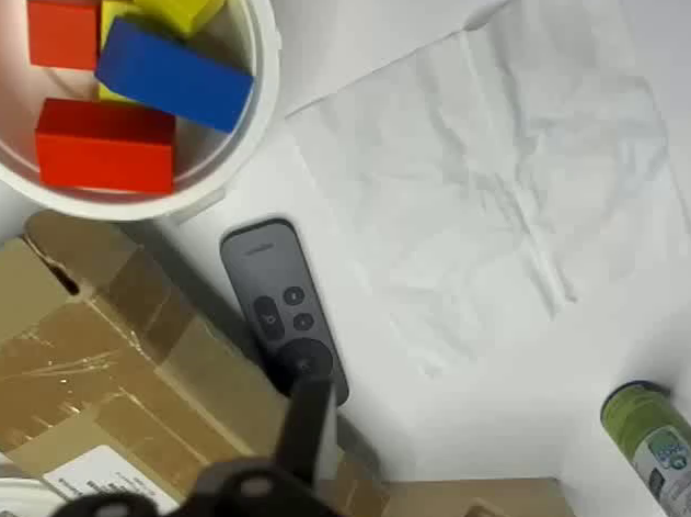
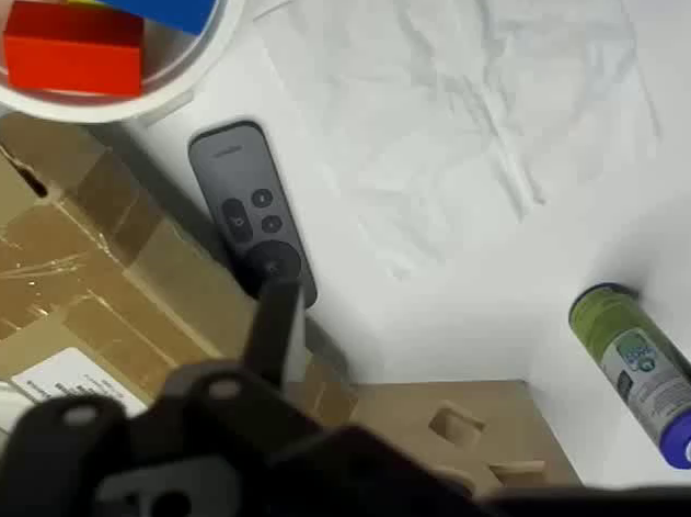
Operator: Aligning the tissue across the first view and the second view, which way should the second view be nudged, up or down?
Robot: down
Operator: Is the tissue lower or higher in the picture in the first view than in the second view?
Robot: lower
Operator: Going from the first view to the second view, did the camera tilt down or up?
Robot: down
